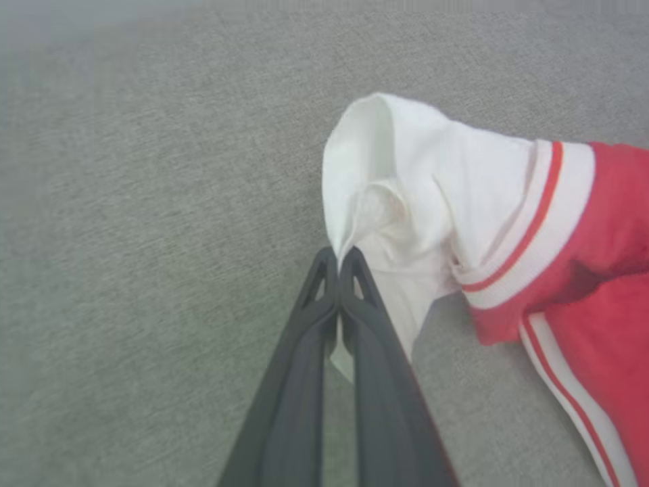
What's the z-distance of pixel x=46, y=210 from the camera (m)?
0.159 metres
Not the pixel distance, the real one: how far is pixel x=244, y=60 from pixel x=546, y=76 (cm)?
20.2 centimetres
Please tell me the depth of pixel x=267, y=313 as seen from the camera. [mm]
153 millimetres
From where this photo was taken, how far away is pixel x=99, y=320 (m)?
0.147 metres
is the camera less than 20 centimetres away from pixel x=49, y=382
Yes
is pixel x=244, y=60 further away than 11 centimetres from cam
Yes
